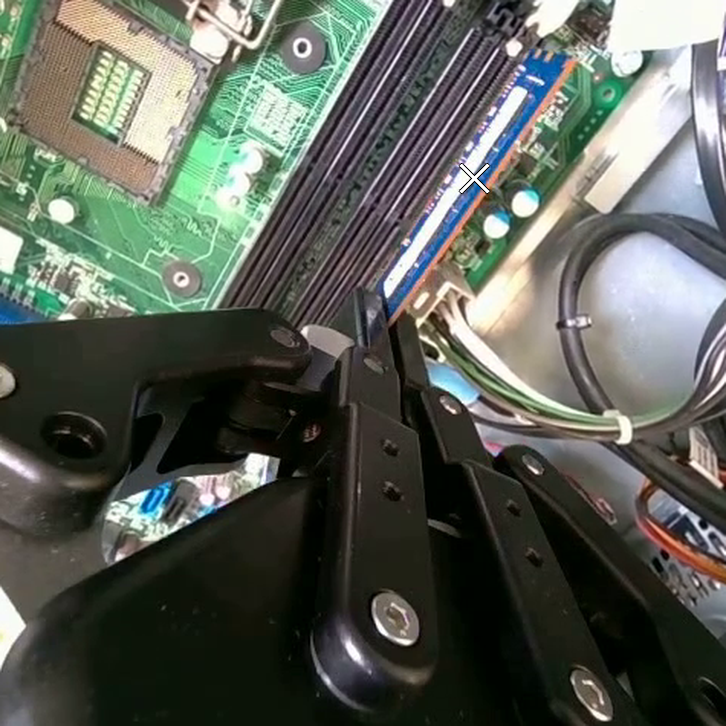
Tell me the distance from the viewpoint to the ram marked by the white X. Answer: approximately 157 millimetres
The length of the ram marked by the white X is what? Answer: approximately 76 millimetres
